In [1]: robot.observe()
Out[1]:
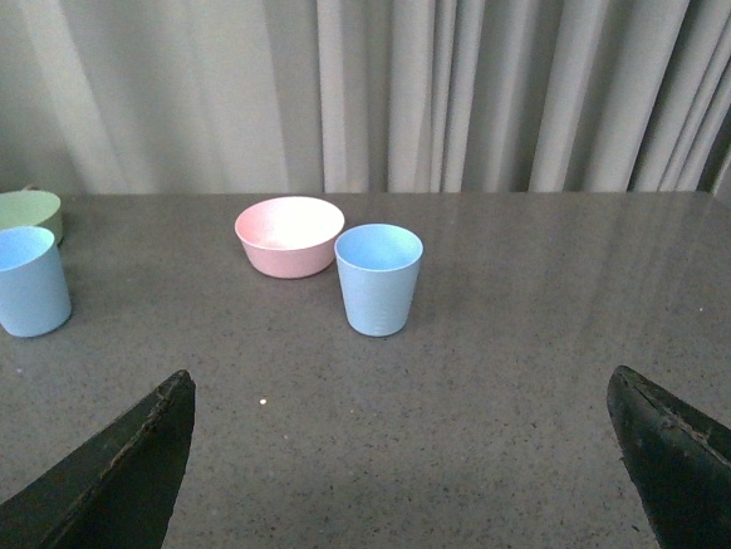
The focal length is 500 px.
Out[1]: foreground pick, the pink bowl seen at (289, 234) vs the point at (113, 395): point at (113, 395)
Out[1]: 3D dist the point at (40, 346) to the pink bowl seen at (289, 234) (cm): 28.2
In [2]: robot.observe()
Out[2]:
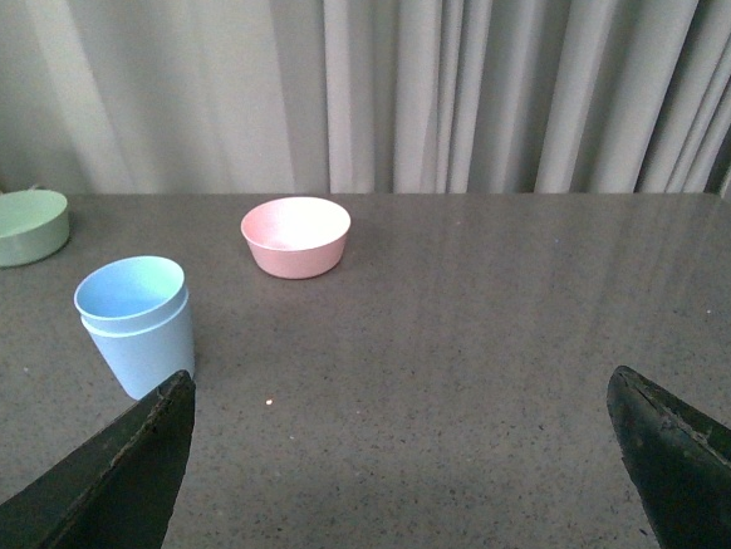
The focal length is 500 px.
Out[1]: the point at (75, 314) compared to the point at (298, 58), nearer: point at (75, 314)
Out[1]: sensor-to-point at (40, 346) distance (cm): 45.1
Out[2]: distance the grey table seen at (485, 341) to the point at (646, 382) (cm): 37.4
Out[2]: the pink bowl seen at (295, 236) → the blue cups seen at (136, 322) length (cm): 28.5
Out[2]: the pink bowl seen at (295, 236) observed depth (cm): 60.8
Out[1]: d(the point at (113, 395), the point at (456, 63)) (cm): 51.6
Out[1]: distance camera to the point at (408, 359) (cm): 43.9
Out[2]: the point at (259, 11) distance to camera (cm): 57.5
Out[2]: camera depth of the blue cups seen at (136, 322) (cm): 34.4
